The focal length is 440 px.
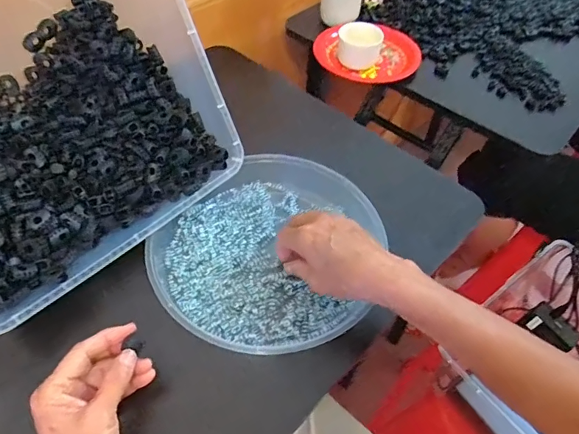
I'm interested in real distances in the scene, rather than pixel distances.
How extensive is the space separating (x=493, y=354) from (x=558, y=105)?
19.66 inches

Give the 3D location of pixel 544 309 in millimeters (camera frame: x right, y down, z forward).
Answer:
(382, 139, 661)

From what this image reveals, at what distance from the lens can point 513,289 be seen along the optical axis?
0.809m

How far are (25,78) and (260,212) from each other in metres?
0.282

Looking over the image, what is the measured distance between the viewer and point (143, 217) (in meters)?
0.445

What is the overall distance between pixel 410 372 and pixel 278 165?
0.404m

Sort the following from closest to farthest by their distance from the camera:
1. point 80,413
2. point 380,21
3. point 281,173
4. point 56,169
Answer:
point 80,413
point 56,169
point 281,173
point 380,21

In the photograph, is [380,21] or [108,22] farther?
[380,21]

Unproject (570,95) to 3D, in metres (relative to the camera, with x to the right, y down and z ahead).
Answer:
(0.431, -0.186, 0.676)

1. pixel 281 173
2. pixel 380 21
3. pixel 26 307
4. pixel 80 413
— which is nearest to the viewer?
pixel 80 413

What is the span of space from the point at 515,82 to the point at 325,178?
1.288ft

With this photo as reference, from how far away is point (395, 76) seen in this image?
688mm

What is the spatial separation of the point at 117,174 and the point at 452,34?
61.2cm

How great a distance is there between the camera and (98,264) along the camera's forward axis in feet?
1.340

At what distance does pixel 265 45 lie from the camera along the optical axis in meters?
0.876

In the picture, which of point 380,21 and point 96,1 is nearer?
point 96,1

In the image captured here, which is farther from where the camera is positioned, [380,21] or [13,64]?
[380,21]

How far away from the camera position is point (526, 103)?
660 mm

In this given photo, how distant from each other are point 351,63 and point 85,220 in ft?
1.520

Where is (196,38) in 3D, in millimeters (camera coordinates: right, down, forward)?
(-90, -172, 424)

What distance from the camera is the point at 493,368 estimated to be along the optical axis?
346mm

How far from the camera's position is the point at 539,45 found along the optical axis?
0.768 meters

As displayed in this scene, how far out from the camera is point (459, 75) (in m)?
0.707
